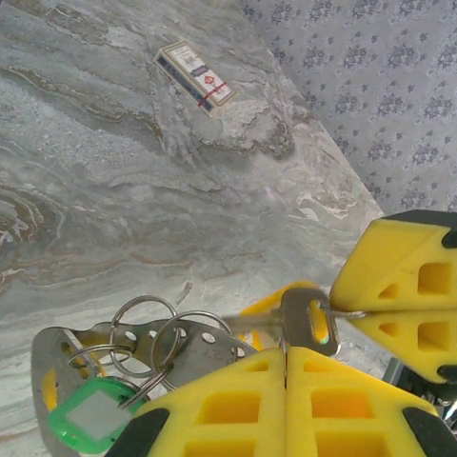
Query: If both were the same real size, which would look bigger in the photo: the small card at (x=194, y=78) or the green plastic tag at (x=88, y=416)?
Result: The green plastic tag.
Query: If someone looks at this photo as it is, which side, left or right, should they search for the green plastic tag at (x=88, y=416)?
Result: Left.
